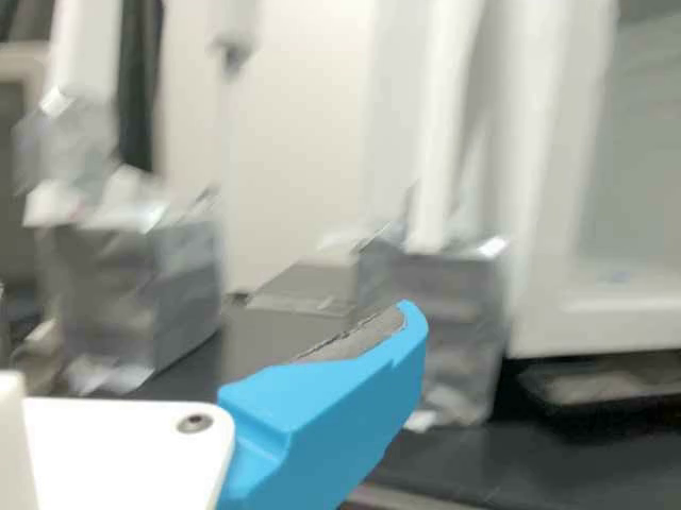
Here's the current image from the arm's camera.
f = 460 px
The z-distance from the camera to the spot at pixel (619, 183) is 58 cm.
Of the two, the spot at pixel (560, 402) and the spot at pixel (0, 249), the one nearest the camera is the spot at pixel (560, 402).
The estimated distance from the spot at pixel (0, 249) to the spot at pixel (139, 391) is 32 cm.
